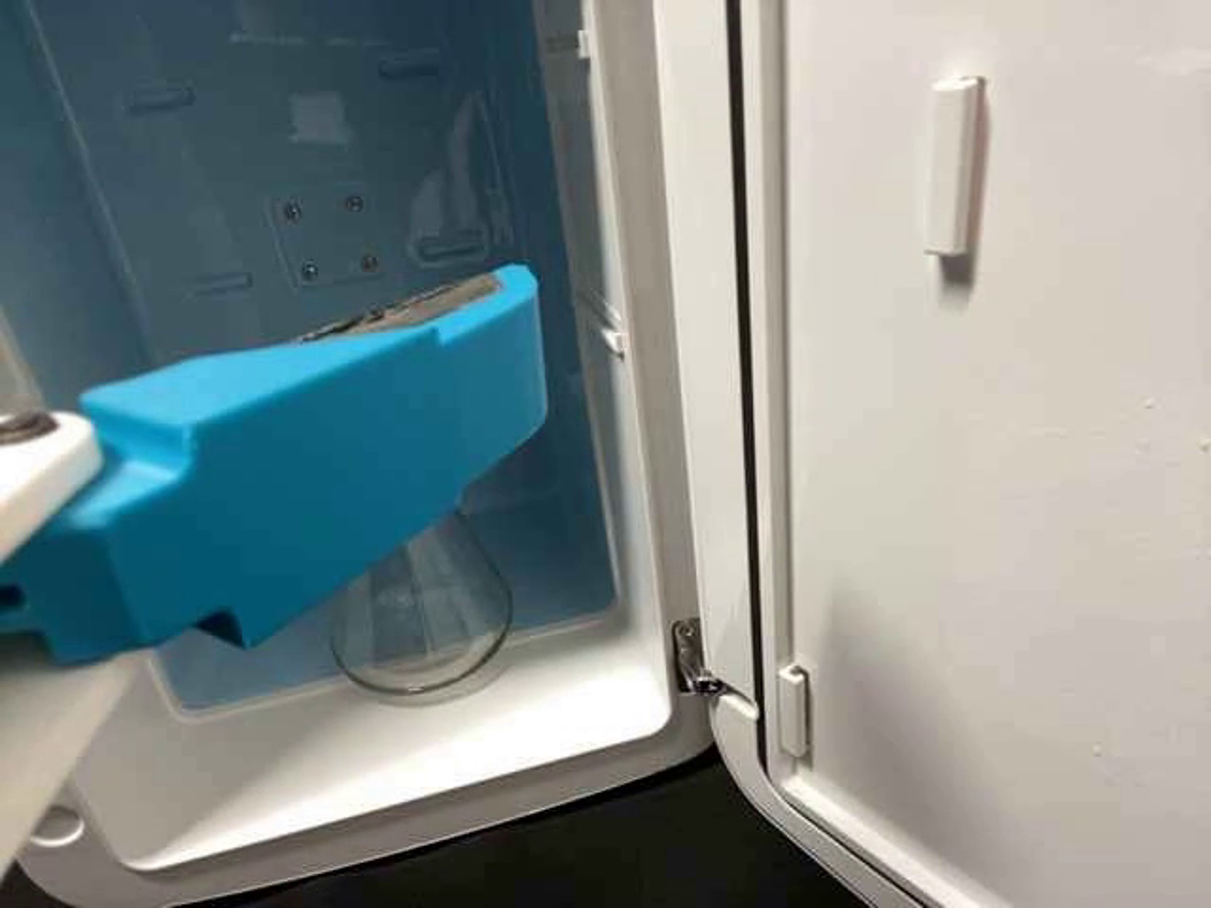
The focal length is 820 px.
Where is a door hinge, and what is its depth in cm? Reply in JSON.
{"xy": [695, 680], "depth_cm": 30.9}
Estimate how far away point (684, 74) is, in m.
0.22
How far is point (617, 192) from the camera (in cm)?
24.6
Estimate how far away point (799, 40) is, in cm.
19.2
